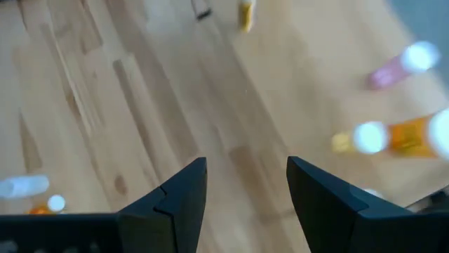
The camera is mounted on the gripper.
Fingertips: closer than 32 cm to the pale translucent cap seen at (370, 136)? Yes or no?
Yes
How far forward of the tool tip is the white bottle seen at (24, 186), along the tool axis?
20.4 cm
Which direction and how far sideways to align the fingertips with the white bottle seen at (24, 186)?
Left: 33.5 cm
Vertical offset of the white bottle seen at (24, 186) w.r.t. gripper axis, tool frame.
Down: 15.8 cm
